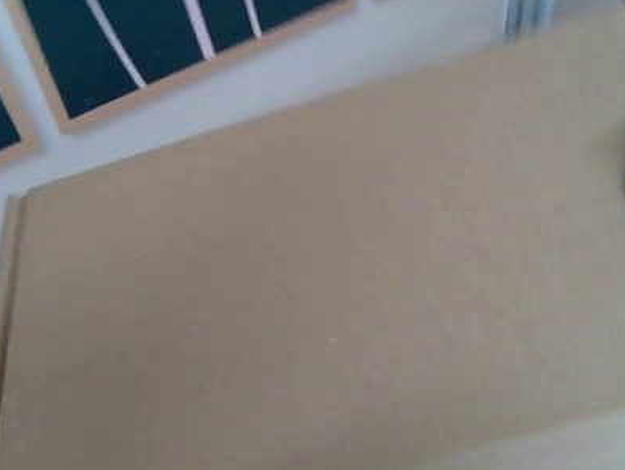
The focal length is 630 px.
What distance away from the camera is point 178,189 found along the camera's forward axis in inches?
9.77

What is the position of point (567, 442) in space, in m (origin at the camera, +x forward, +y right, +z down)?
(0.163, 0.067, 0.054)

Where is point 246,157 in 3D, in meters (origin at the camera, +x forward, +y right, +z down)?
(0.253, -0.026, -0.030)

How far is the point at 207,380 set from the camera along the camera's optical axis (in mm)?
190

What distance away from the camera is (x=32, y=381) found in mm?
198

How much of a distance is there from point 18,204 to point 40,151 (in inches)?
11.85

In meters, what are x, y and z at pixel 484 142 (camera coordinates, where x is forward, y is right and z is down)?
(0.235, 0.063, -0.033)

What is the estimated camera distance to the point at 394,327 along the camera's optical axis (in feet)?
0.631

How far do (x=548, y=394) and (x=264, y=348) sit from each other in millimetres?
83

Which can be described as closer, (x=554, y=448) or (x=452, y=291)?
(x=554, y=448)

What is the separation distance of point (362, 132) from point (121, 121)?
38.1cm

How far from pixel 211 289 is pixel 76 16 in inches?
15.07

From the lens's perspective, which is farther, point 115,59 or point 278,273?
point 115,59

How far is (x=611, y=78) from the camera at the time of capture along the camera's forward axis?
24.2 cm

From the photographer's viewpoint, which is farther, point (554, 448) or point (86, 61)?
point (86, 61)

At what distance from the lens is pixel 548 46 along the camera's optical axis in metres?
0.260

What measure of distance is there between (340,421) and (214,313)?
58 mm

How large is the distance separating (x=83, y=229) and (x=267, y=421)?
0.116 meters

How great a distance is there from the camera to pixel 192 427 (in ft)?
0.591

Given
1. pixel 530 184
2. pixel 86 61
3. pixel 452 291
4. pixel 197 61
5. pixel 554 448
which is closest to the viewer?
pixel 554 448

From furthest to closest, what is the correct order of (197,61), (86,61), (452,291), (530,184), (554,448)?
(197,61)
(86,61)
(530,184)
(452,291)
(554,448)

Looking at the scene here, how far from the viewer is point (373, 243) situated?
21.4 centimetres

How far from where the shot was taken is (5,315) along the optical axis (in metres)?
0.224
